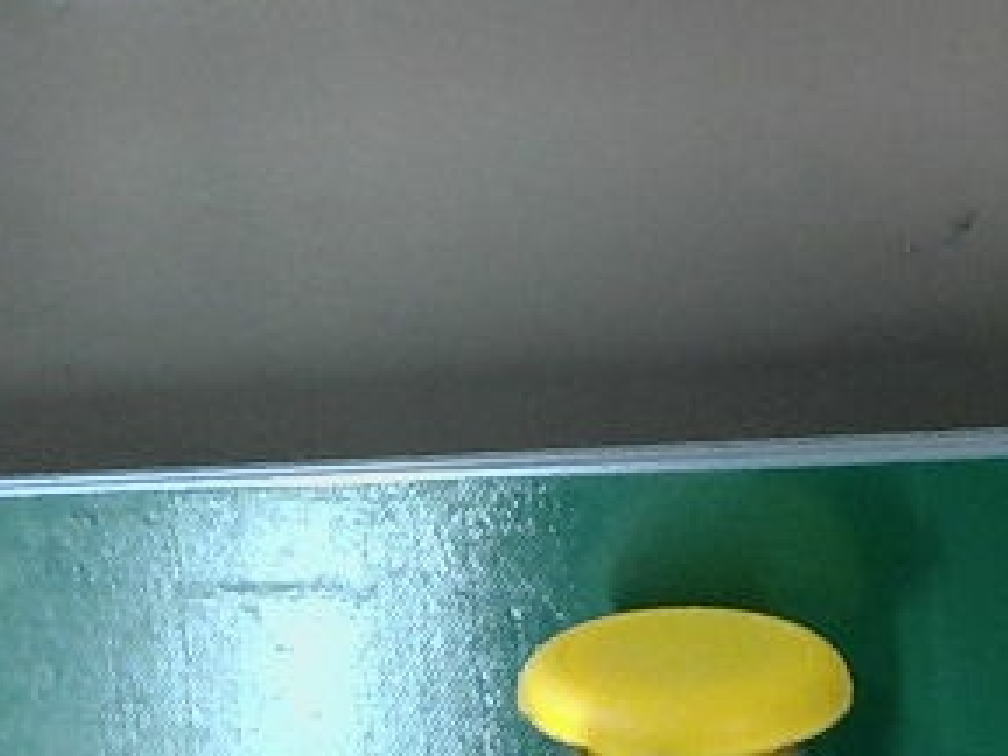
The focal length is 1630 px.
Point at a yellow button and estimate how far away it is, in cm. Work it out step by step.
Location: (666, 694)
Opposite edges: (519, 698), (848, 698)
Size in the image = 848 − 519 = 329 px
True size ≈ 4.2 cm
Distance = focal length × true size ÷ size in the image = 1630 × 4.2 ÷ 329 = 20.8 cm
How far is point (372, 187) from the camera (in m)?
0.29
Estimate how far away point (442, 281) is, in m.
0.29
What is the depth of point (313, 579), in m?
0.22
